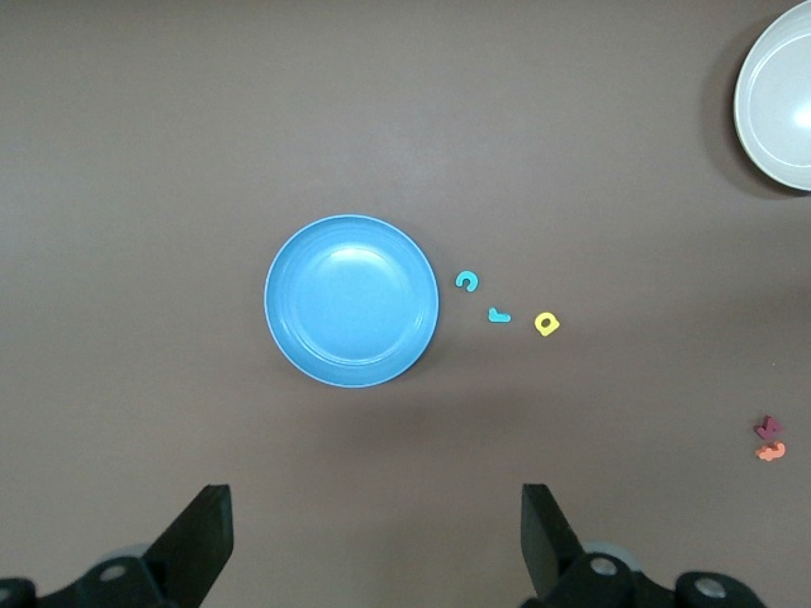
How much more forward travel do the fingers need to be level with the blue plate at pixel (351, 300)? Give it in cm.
Approx. 42 cm.

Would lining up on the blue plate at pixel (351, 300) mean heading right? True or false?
false

